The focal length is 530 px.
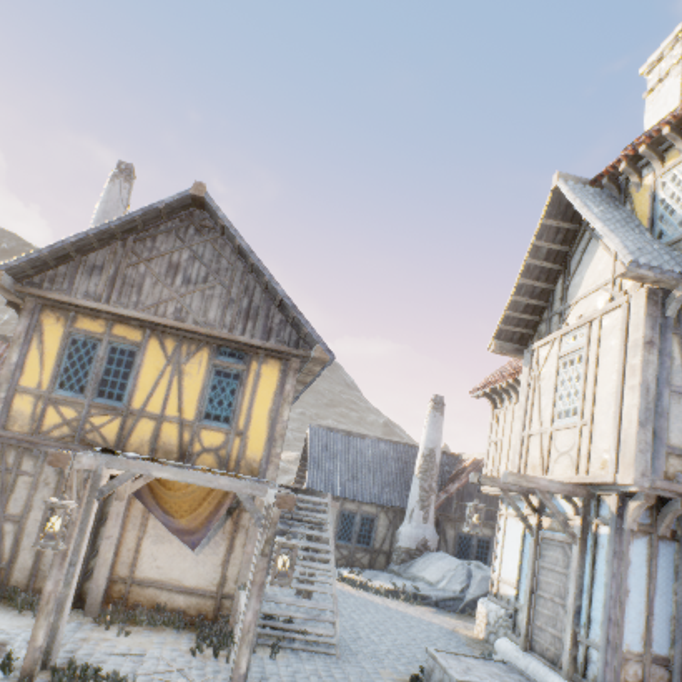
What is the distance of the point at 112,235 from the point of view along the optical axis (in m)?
11.4

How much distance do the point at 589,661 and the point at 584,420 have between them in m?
3.68

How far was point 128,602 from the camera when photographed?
10.2 metres

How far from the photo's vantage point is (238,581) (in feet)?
33.8

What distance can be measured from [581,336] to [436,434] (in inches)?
541

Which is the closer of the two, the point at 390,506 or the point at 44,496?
the point at 44,496

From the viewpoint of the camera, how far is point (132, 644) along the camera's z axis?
8.63 metres

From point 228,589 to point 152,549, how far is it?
1.77 meters

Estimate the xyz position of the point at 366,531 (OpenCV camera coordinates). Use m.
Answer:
(1.10, 8.28, 22.37)

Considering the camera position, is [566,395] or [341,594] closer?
[566,395]

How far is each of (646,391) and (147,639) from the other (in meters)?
9.19

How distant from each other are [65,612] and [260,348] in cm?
624

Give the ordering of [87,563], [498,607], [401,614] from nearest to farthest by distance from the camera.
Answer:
[87,563] < [498,607] < [401,614]

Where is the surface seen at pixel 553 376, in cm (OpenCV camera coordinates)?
(415, 75, 1047)

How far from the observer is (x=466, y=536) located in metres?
22.6

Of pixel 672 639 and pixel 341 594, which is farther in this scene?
pixel 341 594

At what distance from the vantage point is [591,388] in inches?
353

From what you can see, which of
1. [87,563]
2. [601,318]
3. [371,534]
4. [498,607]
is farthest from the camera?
[371,534]

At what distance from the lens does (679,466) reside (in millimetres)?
7518

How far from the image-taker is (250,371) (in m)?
11.8

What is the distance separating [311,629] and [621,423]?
714 centimetres

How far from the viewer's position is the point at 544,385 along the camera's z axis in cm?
1073

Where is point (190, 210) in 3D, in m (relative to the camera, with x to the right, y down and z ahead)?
(-3.37, -2.85, 12.09)
